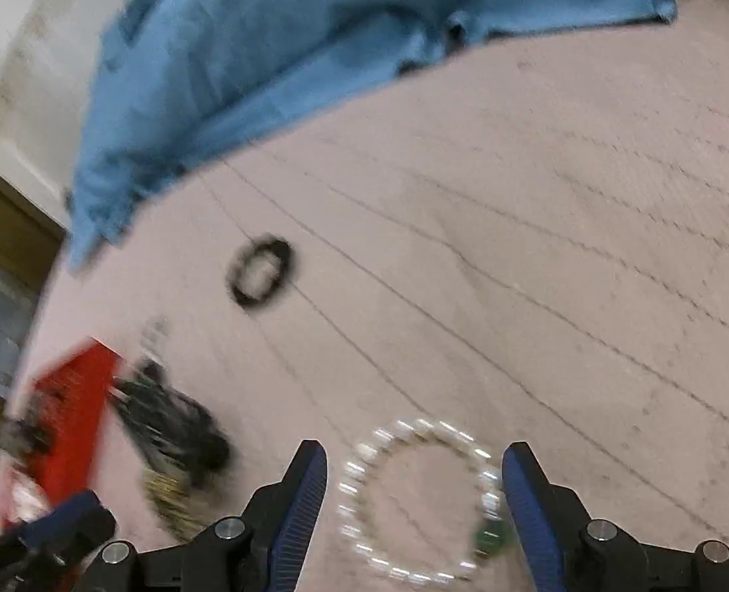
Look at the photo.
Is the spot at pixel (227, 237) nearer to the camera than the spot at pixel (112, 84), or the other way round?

The spot at pixel (227, 237)

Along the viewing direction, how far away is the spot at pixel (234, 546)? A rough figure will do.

About 7 centimetres

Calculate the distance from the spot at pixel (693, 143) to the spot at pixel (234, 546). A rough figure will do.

About 25 centimetres

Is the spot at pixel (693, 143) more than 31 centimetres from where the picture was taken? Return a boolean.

False

